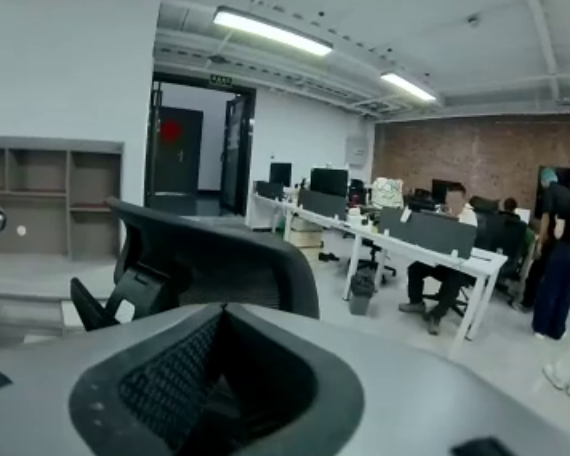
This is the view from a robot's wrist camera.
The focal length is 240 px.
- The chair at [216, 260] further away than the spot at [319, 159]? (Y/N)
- N
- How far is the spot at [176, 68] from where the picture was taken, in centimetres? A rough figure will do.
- 303 centimetres
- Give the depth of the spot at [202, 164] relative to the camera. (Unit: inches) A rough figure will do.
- 168 inches
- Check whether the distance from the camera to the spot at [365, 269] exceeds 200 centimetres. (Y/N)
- Y
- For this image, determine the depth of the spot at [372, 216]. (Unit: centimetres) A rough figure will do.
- 250 centimetres
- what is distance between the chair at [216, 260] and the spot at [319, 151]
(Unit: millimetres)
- 4934 millimetres
